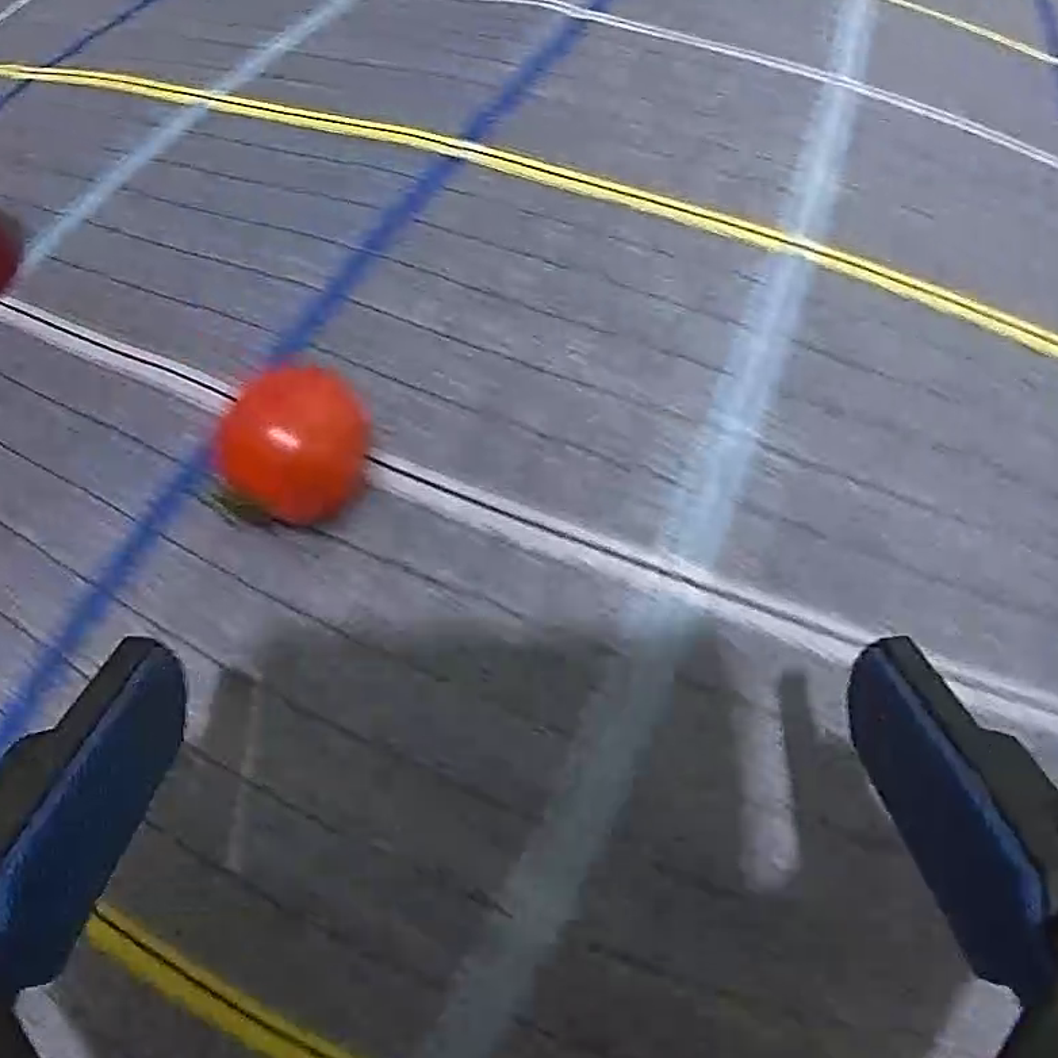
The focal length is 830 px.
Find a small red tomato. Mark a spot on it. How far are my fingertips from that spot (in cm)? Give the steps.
Where the fingertips would meet: pixel (524, 639), depth ≈ 12.9 cm
Small red tomato: pixel (292, 440), depth ≈ 14.9 cm
Forward = object depth - fingertip depth = 14.9 - 12.9 = 2.0 cm
Right of the fingertips ≈ -4.2 cm
Down from the fingertips ≈ -3.1 cm
Distance = √(forward² + right² + down²) = √(2.0² + (-4.2)² + (-3.1)²) = 5.6 cm
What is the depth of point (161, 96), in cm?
27.4
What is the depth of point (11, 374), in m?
0.191
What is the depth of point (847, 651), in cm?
14.7
